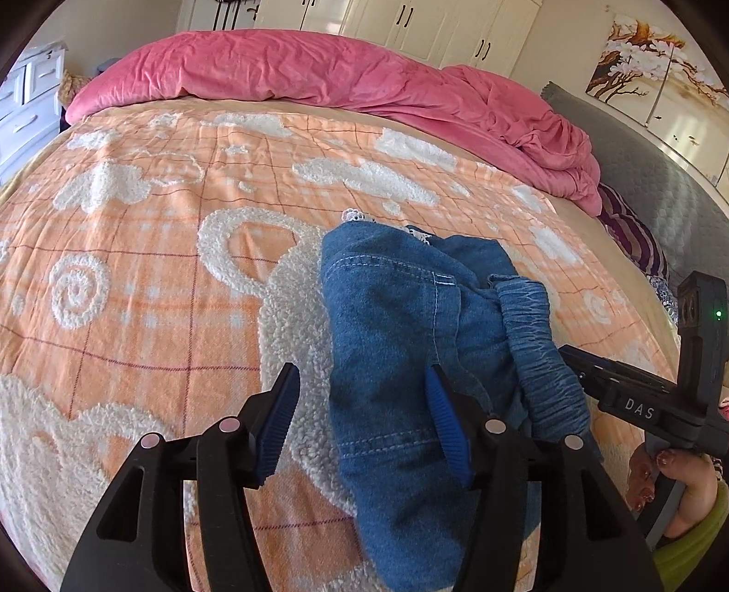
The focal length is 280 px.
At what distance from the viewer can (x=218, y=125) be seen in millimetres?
314

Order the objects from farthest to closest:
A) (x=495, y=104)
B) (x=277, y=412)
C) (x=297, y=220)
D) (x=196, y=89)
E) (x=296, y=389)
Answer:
(x=495, y=104) > (x=196, y=89) > (x=297, y=220) > (x=296, y=389) > (x=277, y=412)

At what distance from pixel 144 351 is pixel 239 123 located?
1.229ft

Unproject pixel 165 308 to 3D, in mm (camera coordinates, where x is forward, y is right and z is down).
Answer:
(141, -121, 7)

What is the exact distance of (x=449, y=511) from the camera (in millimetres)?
74

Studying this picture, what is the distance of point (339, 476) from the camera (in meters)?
0.113

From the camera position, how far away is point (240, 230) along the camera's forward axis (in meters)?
0.198

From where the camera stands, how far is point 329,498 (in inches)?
4.12

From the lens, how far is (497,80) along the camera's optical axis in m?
0.672

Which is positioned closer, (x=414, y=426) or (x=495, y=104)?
(x=414, y=426)

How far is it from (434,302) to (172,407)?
0.146 meters

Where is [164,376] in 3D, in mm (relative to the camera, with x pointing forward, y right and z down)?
(118, -106, 42)

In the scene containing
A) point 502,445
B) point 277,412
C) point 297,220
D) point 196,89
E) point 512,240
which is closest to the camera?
point 502,445

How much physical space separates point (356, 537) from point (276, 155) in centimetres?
36.1

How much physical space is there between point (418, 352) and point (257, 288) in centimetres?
10.8

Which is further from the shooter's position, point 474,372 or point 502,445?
point 474,372

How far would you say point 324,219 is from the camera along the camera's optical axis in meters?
0.240

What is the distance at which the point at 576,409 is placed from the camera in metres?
0.101

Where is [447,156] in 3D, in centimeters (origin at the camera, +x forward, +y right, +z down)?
(43.5, 14.4, -24.2)

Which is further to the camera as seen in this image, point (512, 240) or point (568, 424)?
point (512, 240)

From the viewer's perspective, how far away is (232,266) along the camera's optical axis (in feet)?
0.572

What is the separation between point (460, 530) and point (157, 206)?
28.9 centimetres

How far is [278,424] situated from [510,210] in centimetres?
46.4
